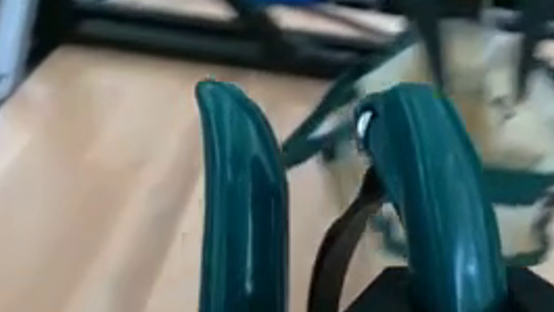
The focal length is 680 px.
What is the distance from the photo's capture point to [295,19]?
790 millimetres

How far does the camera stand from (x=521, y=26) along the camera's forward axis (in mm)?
244

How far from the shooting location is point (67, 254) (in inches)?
18.41

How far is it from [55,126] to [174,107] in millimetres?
98

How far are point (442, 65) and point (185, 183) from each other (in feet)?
1.05

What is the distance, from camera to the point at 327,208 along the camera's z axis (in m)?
0.52

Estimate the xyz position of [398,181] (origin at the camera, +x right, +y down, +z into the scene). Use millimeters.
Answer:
(18, 4, 99)

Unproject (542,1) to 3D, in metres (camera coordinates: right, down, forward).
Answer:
(0.100, -0.058, 0.243)

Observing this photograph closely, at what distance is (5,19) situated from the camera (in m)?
0.64

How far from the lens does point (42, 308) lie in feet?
1.41

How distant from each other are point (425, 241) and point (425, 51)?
170 millimetres

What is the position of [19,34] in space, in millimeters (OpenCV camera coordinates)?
(-222, -106, 641)

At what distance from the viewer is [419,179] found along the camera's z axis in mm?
96

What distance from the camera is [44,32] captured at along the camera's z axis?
696 millimetres

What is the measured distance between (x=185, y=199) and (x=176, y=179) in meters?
0.03

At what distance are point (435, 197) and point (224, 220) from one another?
0.04 metres

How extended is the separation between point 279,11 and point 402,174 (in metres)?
0.73

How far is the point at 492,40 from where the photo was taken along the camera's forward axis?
0.25 meters

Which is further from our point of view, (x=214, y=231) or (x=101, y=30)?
(x=101, y=30)
